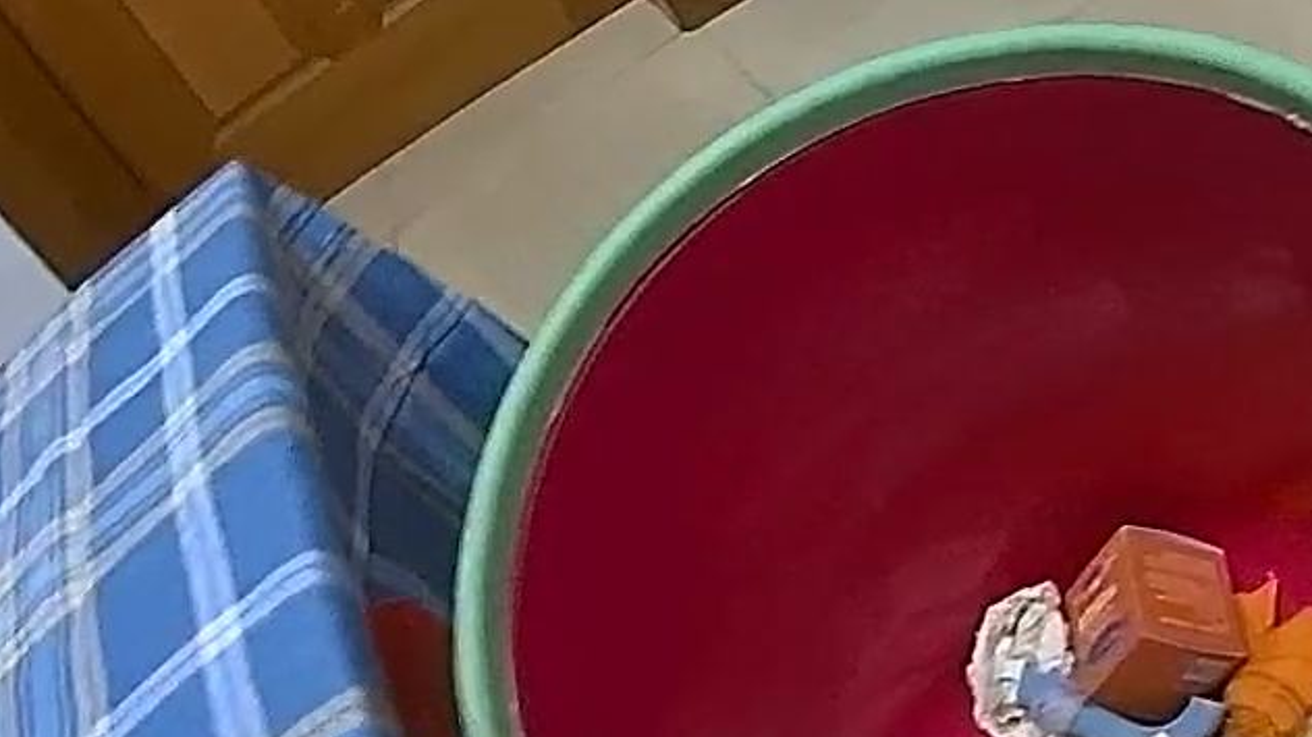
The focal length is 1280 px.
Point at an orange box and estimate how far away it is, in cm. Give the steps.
Position in the image: (1157, 632)
Endpoints: (1070, 633), (1237, 613)
Span in the image = sqrt((1237 - 1070)^2 + (633 - 613)^2) = 168 px
Real span: about 5.9 cm
Depth = focal length * real span / span in the image = 1280 * 5.9 / 168 = 45.0 cm
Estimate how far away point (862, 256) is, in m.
0.35
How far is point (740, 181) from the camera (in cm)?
33.3
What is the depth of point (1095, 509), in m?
0.44
